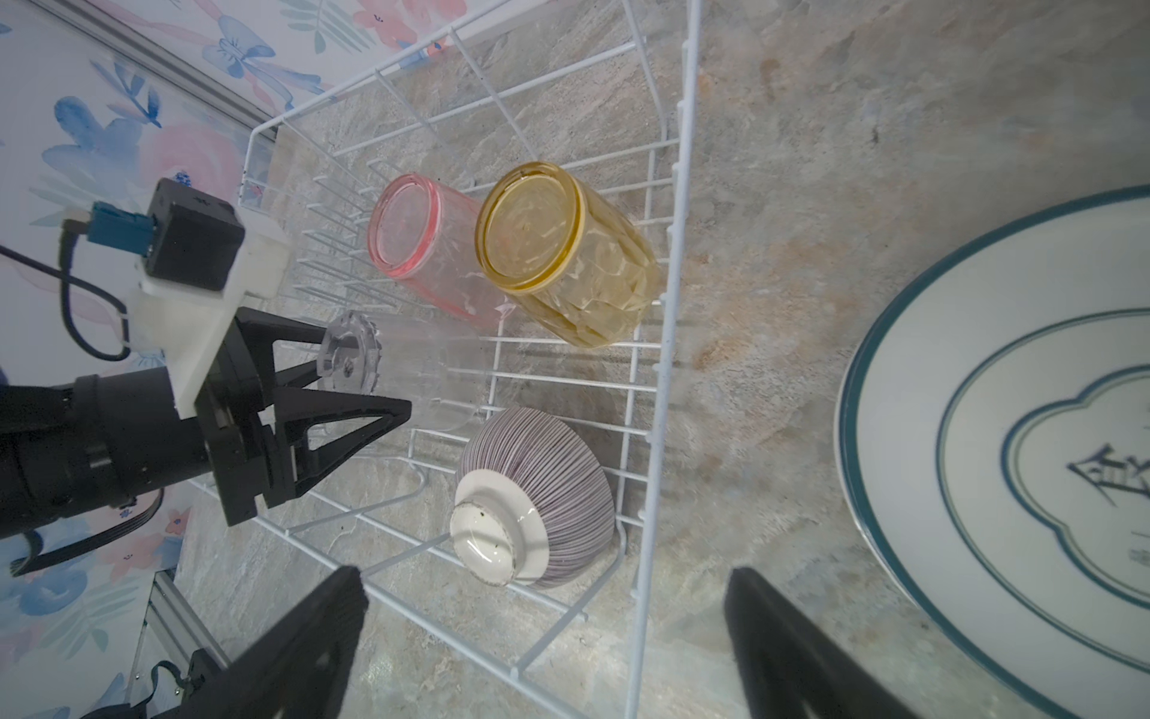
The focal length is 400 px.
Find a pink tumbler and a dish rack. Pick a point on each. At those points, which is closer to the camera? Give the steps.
Pink tumbler: pixel (421, 230), depth ≈ 24.6 cm
Dish rack: pixel (321, 201), depth ≈ 55.2 cm
Depths: 24.6 < 55.2
Answer: pink tumbler
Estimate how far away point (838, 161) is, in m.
0.231
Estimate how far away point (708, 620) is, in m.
0.231
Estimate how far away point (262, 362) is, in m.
0.258
